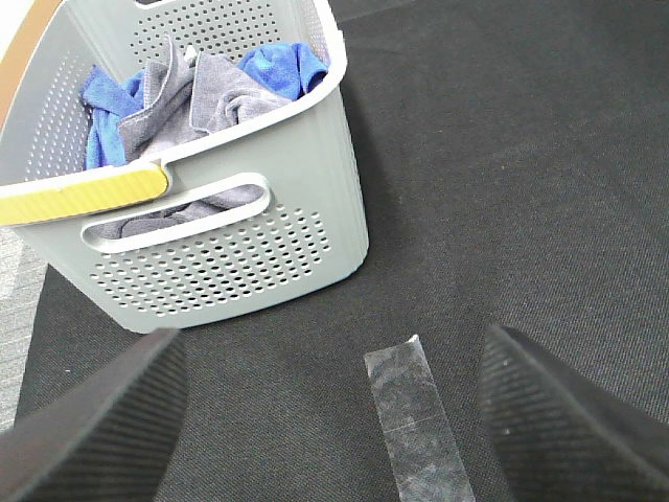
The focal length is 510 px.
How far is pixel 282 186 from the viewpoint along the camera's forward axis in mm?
332

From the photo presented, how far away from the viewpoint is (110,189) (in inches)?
11.58

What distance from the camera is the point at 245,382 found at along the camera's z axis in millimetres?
400

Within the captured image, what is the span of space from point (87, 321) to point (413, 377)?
11.65 inches

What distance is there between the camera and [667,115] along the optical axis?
0.483 m

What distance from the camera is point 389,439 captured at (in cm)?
35.2

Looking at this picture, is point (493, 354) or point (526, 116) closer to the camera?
point (493, 354)

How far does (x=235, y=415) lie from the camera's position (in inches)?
15.16

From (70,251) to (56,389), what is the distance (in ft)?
0.516

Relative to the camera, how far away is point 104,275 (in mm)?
366

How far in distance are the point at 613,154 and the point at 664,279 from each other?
0.442 ft

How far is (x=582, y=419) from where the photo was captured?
0.080 meters

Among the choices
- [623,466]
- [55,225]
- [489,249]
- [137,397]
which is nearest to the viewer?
[623,466]

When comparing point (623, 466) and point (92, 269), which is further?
point (92, 269)

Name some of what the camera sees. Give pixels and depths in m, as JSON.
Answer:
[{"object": "towel", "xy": [225, 88], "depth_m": 0.475}, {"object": "blue cloth", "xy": [102, 99], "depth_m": 0.511}, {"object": "grey basket", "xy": [252, 272], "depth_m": 0.389}]

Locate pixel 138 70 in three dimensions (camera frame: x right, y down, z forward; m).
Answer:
(-0.230, -0.187, 0.616)

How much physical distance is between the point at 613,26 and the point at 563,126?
177mm

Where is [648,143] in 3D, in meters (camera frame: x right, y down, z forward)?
(0.284, -0.076, 0.467)
